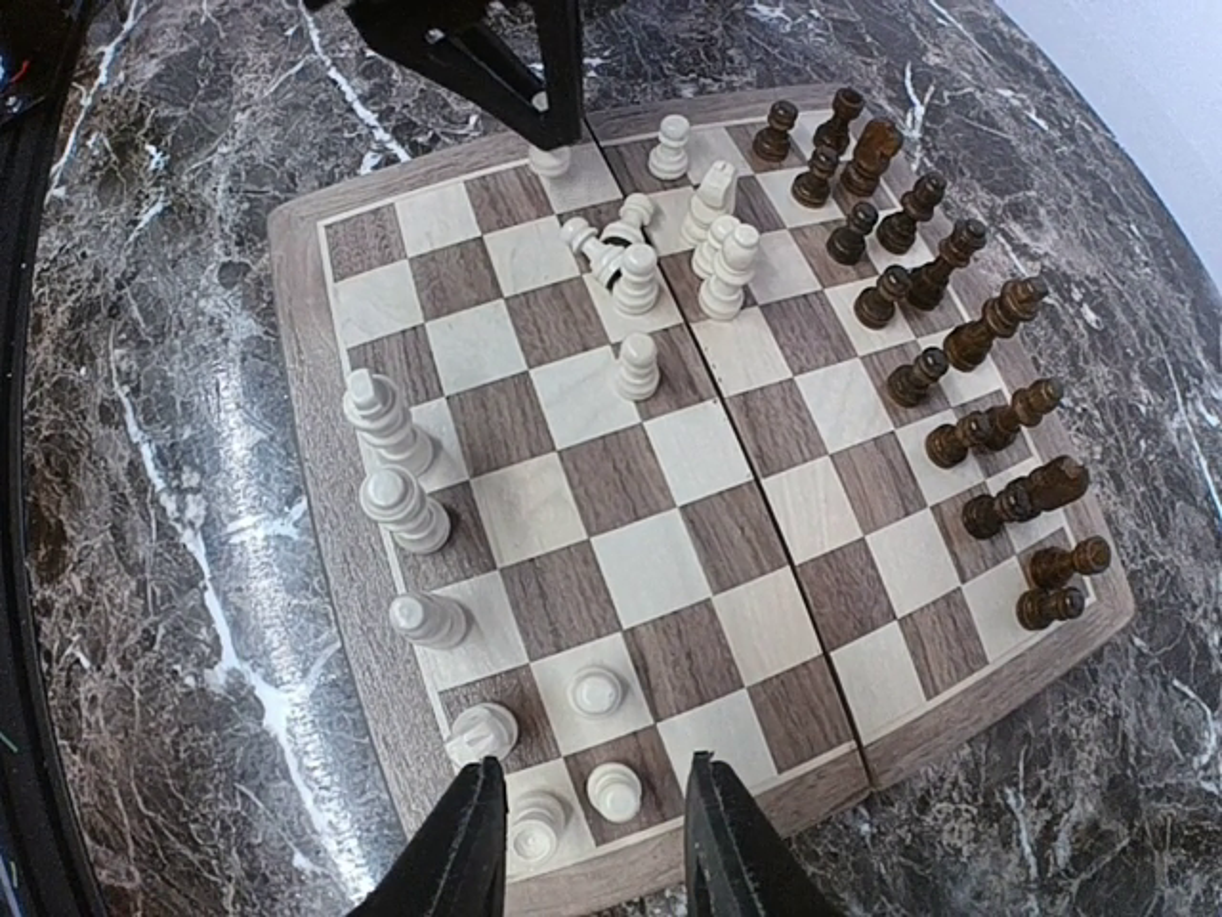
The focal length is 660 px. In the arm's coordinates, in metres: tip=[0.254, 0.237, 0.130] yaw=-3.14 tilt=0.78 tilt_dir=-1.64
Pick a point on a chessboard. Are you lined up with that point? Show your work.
Chessboard: pixel (739, 539)
Going straight down, the gripper lands at: (574, 737)
Offset right in the picture ≈ 0.053 m
Offset up in the picture ≈ 0.061 m
Picture right, in the arm's axes = (cos(yaw), sin(yaw)) = (cos(-3.14), sin(-3.14)) = (-1.000, -0.002)
Picture up, in the arm's axes = (-sin(yaw), cos(yaw)) = (0.002, -1.000)
Move = offset right * picture right + offset up * picture up = 0.053 * (-1.000, -0.002) + 0.061 * (0.002, -1.000) = (-0.053, -0.061) m
Target = tip + move = (0.254, 0.237) + (-0.053, -0.061) = (0.201, 0.176) m
Distance to move = sqrt((-0.053)^2 + (-0.061)^2) = 0.081 m
Lined up (within 0.02 m)? 0.081 >= 0.02, so no
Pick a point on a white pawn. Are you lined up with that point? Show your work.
White pawn: pixel (396, 501)
Going straight down, the gripper lands at: (574, 737)
Offset right in the picture ≈ -0.046 m
Offset up in the picture ≈ 0.060 m
Picture right, in the arm's axes = (cos(yaw), sin(yaw)) = (cos(-3.14), sin(-3.14)) = (-1.000, -0.002)
Picture up, in the arm's axes = (-sin(yaw), cos(yaw)) = (0.002, -1.000)
Move = offset right * picture right + offset up * picture up = -0.046 * (-1.000, -0.002) + 0.060 * (0.002, -1.000) = (0.046, -0.060) m
Target = tip + move = (0.254, 0.237) + (0.046, -0.060) = (0.300, 0.177) m
Distance to move = sqrt(0.046^2 + (-0.060)^2) = 0.076 m
Lined up (within 0.02 m)? 0.076 >= 0.02, so no
